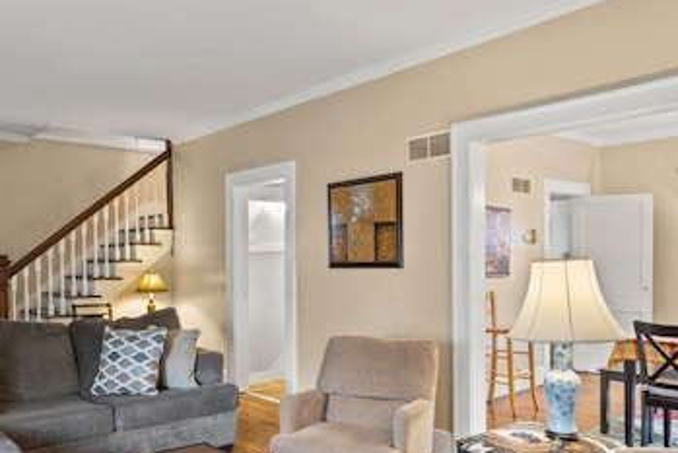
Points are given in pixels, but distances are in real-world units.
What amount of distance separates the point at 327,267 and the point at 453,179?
4.48 ft

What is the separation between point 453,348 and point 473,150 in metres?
1.23

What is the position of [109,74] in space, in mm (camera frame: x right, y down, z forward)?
(-1691, -1107, 4406)

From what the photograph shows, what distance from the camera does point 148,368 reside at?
3741 millimetres

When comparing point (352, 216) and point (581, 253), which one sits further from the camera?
point (581, 253)

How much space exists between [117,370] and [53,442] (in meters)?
0.61

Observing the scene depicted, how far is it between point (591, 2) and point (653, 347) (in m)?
2.18

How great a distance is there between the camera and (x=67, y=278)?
6.06 m

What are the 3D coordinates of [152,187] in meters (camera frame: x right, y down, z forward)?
(-2.13, -0.43, 6.77)

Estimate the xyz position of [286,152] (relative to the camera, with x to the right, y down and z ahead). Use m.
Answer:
(-0.45, -0.62, 5.11)

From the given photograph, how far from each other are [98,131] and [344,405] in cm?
431

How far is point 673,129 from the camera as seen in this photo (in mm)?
6329

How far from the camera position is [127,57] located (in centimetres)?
404

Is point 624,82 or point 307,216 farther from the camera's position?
point 307,216

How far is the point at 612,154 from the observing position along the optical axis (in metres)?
6.94

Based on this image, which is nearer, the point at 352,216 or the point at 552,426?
the point at 552,426

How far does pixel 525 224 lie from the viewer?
599 centimetres

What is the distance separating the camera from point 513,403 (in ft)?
16.9

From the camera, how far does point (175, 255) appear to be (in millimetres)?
6552

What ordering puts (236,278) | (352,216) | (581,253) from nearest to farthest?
(352,216) → (236,278) → (581,253)

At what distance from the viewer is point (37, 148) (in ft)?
20.9

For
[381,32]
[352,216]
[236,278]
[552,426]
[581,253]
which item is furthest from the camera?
[581,253]

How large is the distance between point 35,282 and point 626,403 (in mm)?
5254
